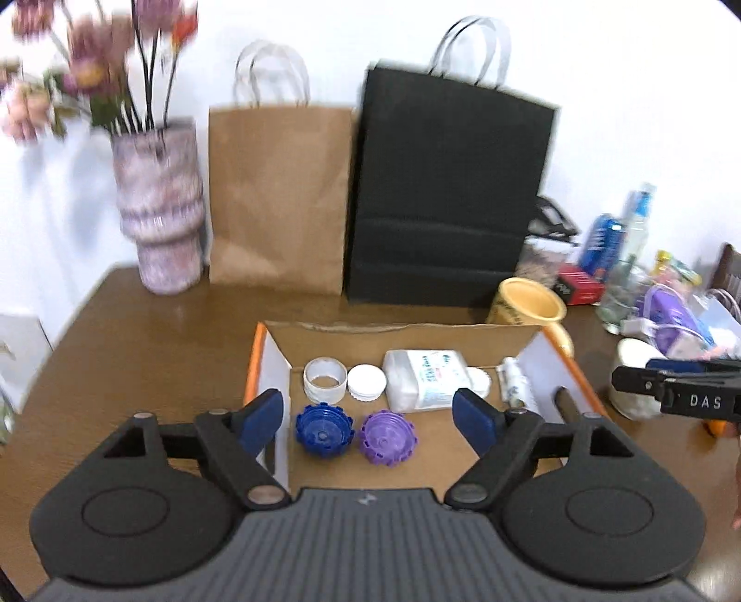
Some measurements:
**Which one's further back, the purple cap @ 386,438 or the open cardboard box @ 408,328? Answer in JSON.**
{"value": "open cardboard box"}

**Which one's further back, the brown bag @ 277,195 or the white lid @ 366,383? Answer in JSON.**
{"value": "brown bag"}

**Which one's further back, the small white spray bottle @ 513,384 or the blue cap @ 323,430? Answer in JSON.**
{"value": "small white spray bottle"}

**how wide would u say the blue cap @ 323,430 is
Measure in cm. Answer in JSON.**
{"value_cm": 5.4}

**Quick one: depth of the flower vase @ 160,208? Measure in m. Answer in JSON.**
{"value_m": 0.380}

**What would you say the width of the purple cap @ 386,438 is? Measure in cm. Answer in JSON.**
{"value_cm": 5.3}

